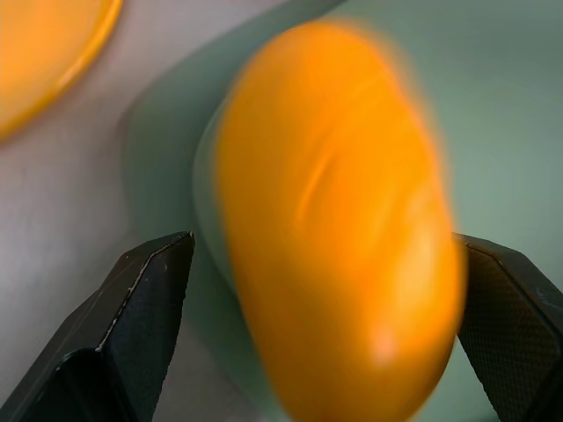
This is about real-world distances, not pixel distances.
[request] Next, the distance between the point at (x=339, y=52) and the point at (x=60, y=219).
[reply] 4.0 inches
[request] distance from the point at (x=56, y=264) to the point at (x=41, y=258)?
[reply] 0.2 inches
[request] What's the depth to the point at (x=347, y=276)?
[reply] 2.4 inches
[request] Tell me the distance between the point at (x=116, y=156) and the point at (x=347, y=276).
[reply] 3.9 inches
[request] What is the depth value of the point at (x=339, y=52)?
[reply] 2.8 inches
